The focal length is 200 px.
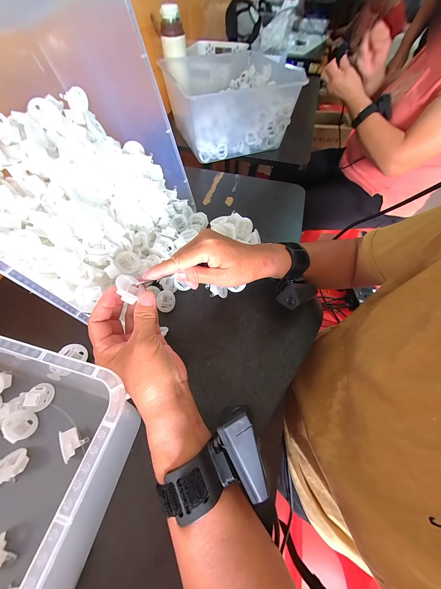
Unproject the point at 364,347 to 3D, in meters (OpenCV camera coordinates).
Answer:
(0.174, 0.064, 0.246)

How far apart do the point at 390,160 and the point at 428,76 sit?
0.232 meters

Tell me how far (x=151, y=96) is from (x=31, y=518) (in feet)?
1.738

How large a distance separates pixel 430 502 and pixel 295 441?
0.616ft

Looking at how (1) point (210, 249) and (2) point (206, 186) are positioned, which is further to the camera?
(2) point (206, 186)

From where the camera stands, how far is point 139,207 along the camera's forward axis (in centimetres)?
33.5

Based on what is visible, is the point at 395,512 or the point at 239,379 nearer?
the point at 395,512

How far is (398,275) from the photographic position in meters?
0.265

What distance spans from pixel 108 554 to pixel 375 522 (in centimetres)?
24.1

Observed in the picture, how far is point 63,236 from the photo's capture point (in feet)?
0.835

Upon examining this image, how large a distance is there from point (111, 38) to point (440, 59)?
33.29 inches

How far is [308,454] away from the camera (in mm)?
280

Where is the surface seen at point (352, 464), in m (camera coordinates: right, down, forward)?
(0.127, 0.164, 0.198)

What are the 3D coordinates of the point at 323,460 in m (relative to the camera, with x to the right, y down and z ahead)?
(0.109, 0.176, 0.217)

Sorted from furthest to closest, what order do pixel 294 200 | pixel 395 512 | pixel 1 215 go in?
pixel 294 200
pixel 1 215
pixel 395 512

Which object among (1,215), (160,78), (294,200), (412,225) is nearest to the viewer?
(1,215)

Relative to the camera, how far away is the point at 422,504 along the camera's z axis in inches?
5.44

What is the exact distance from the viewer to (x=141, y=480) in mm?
224

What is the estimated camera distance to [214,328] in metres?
0.304

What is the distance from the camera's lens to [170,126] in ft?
1.026

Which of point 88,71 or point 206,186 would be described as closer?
point 88,71

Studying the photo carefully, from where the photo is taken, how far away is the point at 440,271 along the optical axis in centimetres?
20.7

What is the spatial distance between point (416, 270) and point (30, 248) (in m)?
0.456
